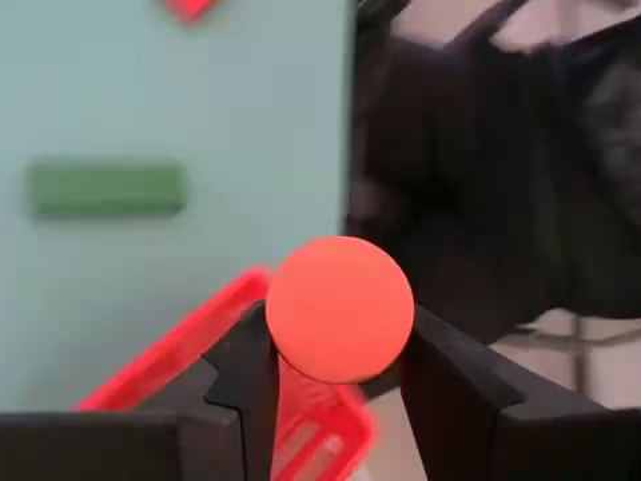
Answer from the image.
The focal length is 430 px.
What's the depth to the red block at x=339, y=311, in millimetres? Answer in JSON.

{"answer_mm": 90}

Find the distance between the point at x=313, y=211 and the camera. [millimetres] Answer in JSON.

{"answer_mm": 297}

Looking at this photo, what's the depth of the point at x=345, y=401, in millimetres? Answer in JSON.

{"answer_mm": 232}

Is the point at x=573, y=258 at a shallower depth than the point at x=504, y=361? Answer in JSON.

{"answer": false}

Work out which of the point at x=138, y=267 and the point at x=225, y=397 is closer to the camera. Answer in JSON.

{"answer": "point at x=225, y=397"}

